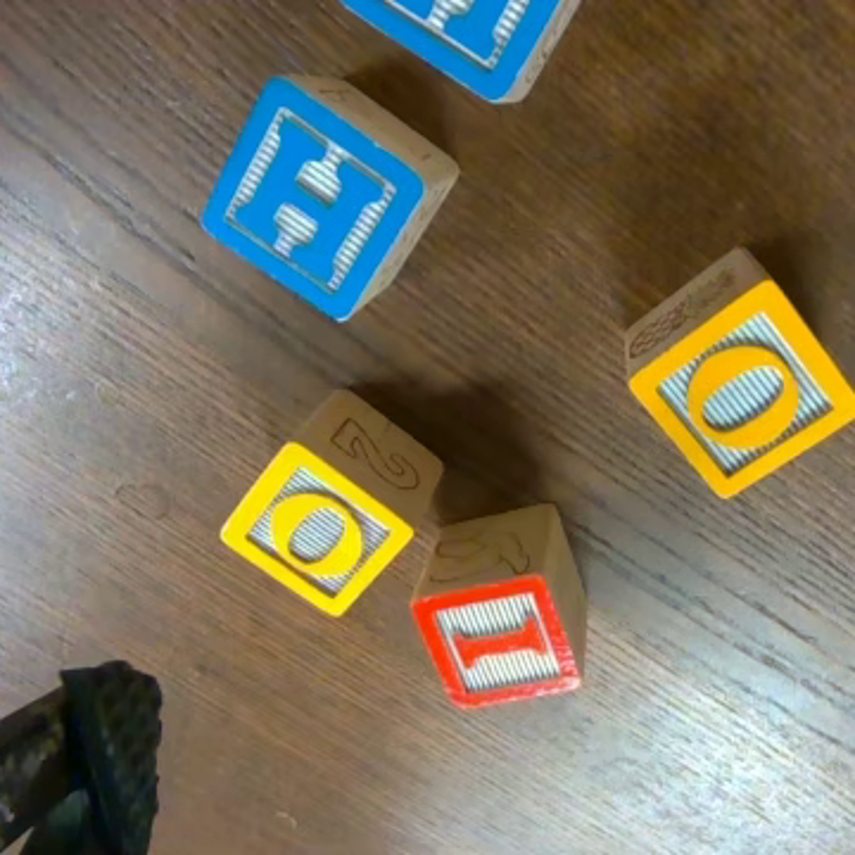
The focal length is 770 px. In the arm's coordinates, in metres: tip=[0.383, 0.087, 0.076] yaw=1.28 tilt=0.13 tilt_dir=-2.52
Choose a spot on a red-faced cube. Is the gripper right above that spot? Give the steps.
Red-faced cube: at (497, 604)
Where the gripper would land: (573, 442)
Offset right in the picture ≈ -0.013 m
Offset up in the picture ≈ -0.024 m
Picture right, in the arm's axes = (cos(yaw), sin(yaw)) = (cos(1.28), sin(1.28)) = (0.287, 0.958)
Picture up, in the arm's axes = (-sin(yaw), cos(yaw)) = (-0.958, 0.287)
Move = offset right · picture right + offset up · picture up = -0.013 · (0.287, 0.958) + (-0.024) · (-0.958, 0.287) = (0.019, -0.019) m
New position = tip + move = (0.383, 0.087) + (0.019, -0.019) = (0.402, 0.068) m
Distance to move = √(0.019² + (-0.019)²) = 0.027 m
Lined up (within 0.02 m)? 0.027 ≥ 0.02, so no
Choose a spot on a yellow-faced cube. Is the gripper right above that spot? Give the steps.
Yellow-faced cube: at (739, 388)
Where the gripper would land: (573, 442)
Offset right in the picture ≈ 0.030 m
Offset up in the picture ≈ 0.025 m
Picture right, in the arm's axes = (cos(yaw), sin(yaw)) = (cos(1.28), sin(1.28)) = (0.287, 0.958)
Picture up, in the arm's axes = (-sin(yaw), cos(yaw)) = (-0.958, 0.287)
Move = offset right · picture right + offset up · picture up = 0.030 · (0.287, 0.958) + 0.025 · (-0.958, 0.287) = (-0.015, 0.036) m
New position = tip + move = (0.383, 0.087) + (-0.015, 0.036) = (0.368, 0.123) m
Distance to move = √((-0.015)² + 0.036²) = 0.039 m
Lined up (within 0.02 m)? 0.039 ≥ 0.02, so no
